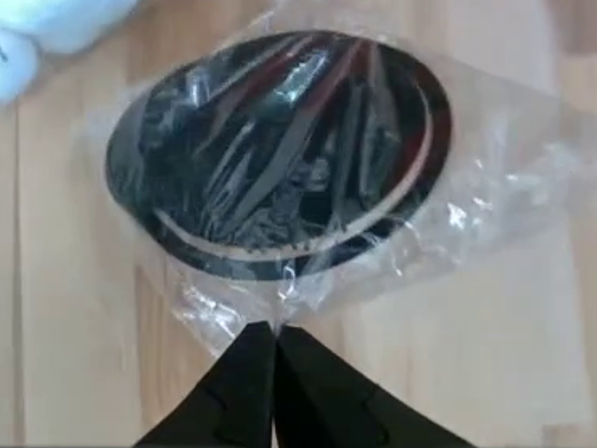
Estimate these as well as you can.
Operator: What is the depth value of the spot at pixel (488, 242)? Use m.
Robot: 0.22 meters
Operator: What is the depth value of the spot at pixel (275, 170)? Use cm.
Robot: 20 centimeters
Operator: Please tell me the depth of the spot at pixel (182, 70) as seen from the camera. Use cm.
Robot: 21 centimeters
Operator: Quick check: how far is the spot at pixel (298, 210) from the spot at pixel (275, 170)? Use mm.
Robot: 18 millimeters
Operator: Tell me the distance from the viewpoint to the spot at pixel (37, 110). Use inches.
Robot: 8 inches
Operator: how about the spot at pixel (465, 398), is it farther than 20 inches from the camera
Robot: nope
